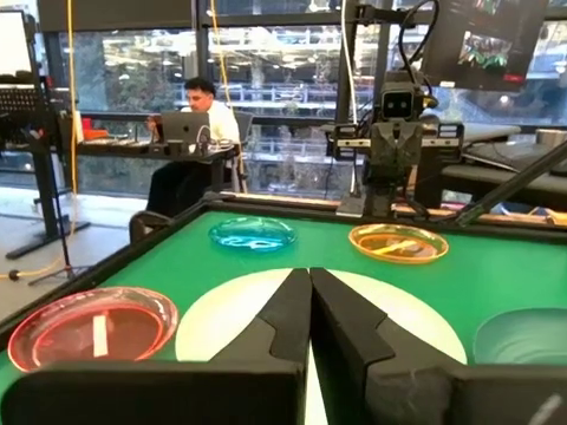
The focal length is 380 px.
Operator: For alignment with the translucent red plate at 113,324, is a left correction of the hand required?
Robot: Yes.
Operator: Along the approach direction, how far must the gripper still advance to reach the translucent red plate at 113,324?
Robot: 10.2 in forward.
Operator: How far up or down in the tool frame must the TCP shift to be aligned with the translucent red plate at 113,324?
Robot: 7.9 in down.
